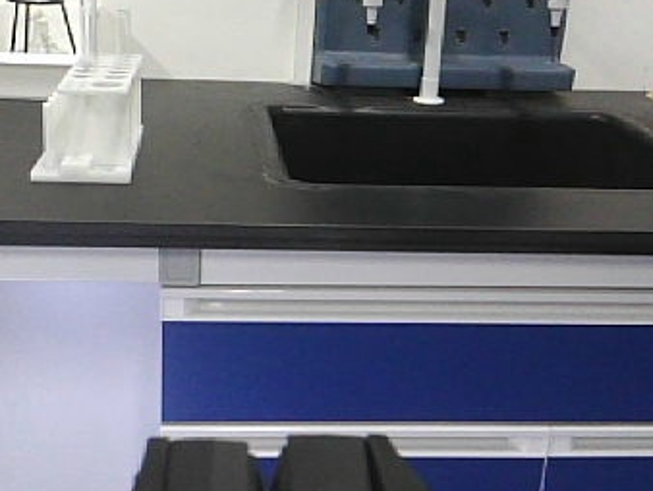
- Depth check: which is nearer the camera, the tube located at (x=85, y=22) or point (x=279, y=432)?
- Point (x=279, y=432).
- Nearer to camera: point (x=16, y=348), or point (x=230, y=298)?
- Point (x=230, y=298).
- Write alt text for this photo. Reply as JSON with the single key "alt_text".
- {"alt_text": "A lab bench with a dark countertop, a sink, a white rack and blue drawer fronts below."}
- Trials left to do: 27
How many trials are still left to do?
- There are 27 trials left to do.
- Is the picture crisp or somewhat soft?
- Somewhat soft and grainy.
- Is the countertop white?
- No, it's black.
